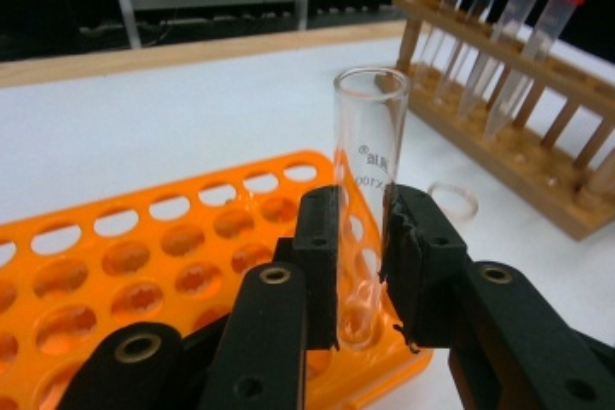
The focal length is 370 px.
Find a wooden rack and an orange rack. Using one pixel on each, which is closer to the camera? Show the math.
Wooden rack: at (576, 193), depth ≈ 26.6 cm
Orange rack: at (142, 255), depth ≈ 15.1 cm
Depths: 15.1 < 26.6
Closer: orange rack
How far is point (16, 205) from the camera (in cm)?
22.0
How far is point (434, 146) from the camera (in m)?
0.32
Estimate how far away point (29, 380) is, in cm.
11.2
